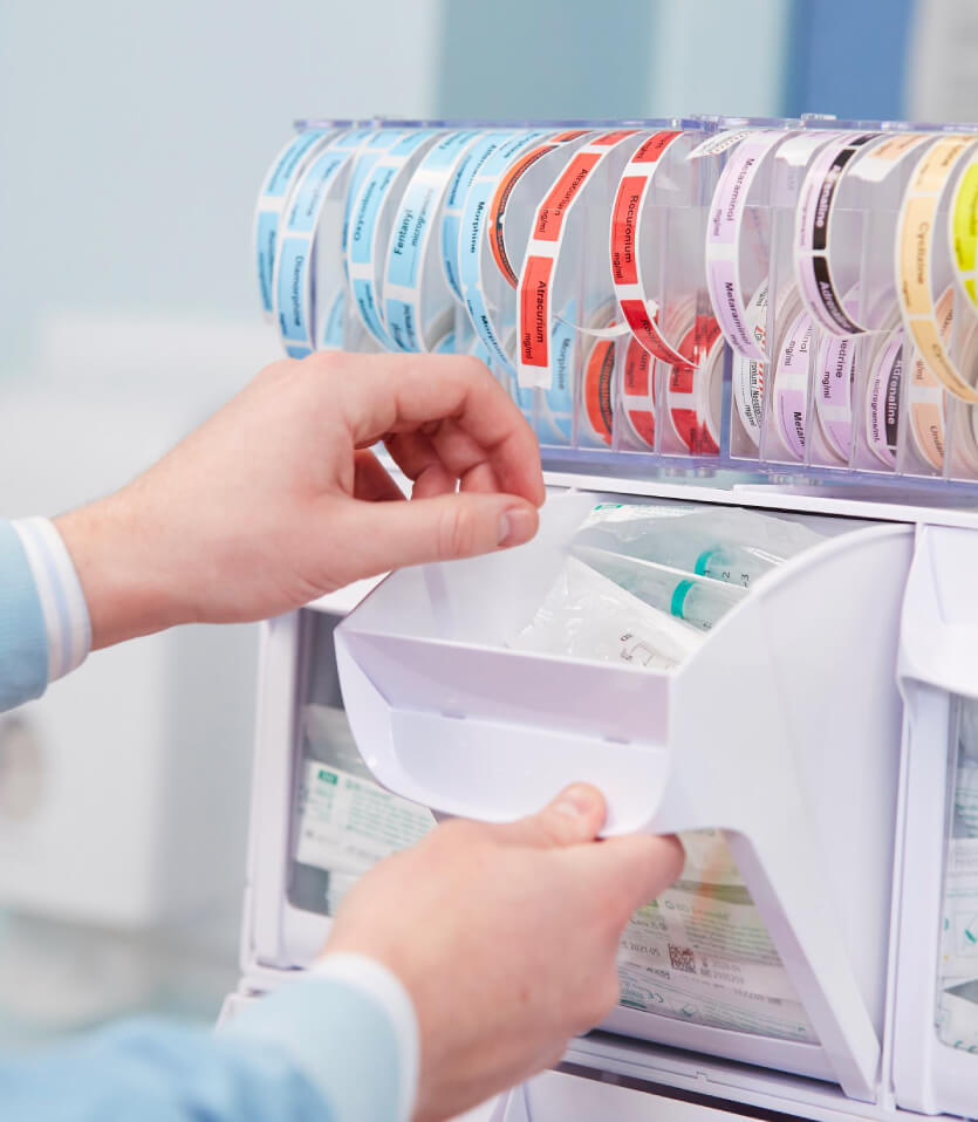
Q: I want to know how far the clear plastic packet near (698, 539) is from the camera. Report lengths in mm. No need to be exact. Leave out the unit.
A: 802
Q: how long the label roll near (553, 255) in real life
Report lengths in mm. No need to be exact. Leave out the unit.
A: 104
